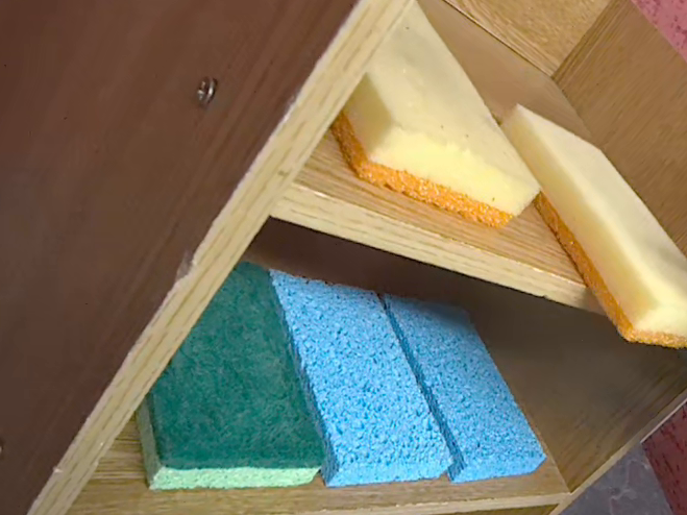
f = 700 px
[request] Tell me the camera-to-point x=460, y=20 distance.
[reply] About 0.457 metres from the camera.
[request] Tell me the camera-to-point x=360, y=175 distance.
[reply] About 0.217 metres from the camera.
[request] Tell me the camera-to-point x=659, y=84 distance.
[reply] About 0.446 metres from the camera.
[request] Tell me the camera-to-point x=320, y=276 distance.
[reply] About 0.452 metres from the camera.
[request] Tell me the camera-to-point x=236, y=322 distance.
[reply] About 0.357 metres from the camera.
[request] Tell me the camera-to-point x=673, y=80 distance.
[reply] About 0.437 metres from the camera.
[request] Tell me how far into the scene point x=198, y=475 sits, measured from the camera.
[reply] I'd say 0.301 metres.
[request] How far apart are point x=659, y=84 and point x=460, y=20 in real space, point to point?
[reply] The distance is about 0.139 metres.
